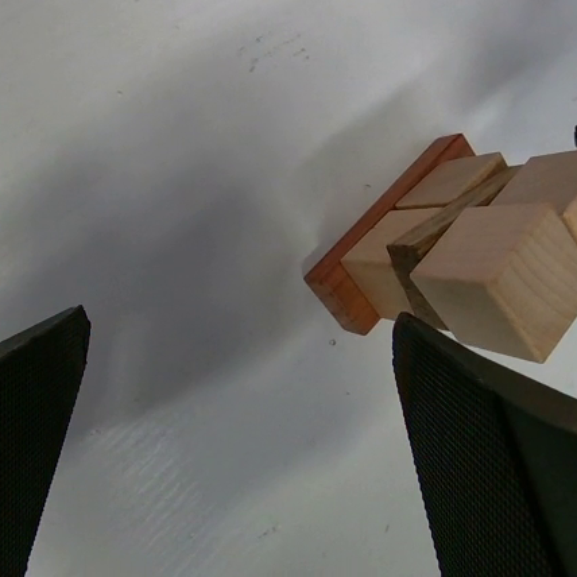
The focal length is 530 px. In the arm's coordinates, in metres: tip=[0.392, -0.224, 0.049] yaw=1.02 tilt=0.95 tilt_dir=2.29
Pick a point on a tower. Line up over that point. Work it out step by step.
Tower: pixel (476, 247)
Spot straight below the gripper: (196, 306)
Offset right in the picture ≈ 0.056 m
Offset up in the picture ≈ 0.022 m
Picture right, in the arm's axes = (cos(yaw), sin(yaw)) = (cos(1.02), sin(1.02)) = (0.523, 0.852)
Picture up, in the arm's axes = (-sin(yaw), cos(yaw)) = (-0.852, 0.523)
Move = offset right · picture right + offset up · picture up = 0.056 · (0.523, 0.852) + 0.022 · (-0.852, 0.523) = (0.011, 0.059) m
New position = tip + move = (0.392, -0.224) + (0.011, 0.059) = (0.403, -0.165) m
Distance to move = √(0.011² + 0.059²) = 0.060 m
Lined up to begin with (within 0.02 m)? 0.060 ≥ 0.02, so no
